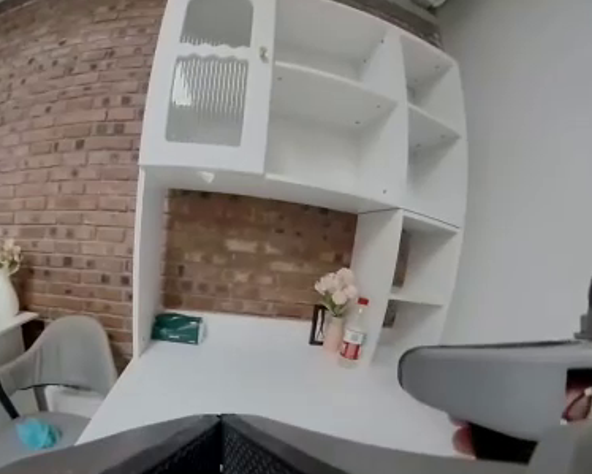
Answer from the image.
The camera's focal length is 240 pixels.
### From where this photo was taken, how far away is the spot at pixel (356, 124) in cm? Answer in a sentence.
The spot at pixel (356, 124) appears at a camera distance of 91.8 cm.

### how far between the spot at pixel (64, 370) and the spot at pixel (225, 322)
Use cm. Answer in a sentence.
Between the spot at pixel (64, 370) and the spot at pixel (225, 322), the distance is 66.1 cm.

### From the camera, how far is the spot at pixel (311, 175) in cm? Answer in a sentence.
Judging by eye, the spot at pixel (311, 175) is 90.4 cm from the camera.

### distance from the spot at pixel (311, 175) to the spot at pixel (355, 328) in cm? Answer in a sentence.
The estimated distance from the spot at pixel (355, 328) to the spot at pixel (311, 175) is 54.9 cm.

### Q: distance between the spot at pixel (387, 244) and the spot at pixel (356, 124) in cm? Answer in a sentence.
The estimated distance from the spot at pixel (356, 124) to the spot at pixel (387, 244) is 46.6 cm.

### Am I right that the spot at pixel (75, 422) is closer to the camera than the spot at pixel (64, 370), or not?
Yes.

### Let me know the depth of the spot at pixel (355, 328). Use cm. Answer in a sentence.
From the lens, the spot at pixel (355, 328) is about 72.7 cm away.

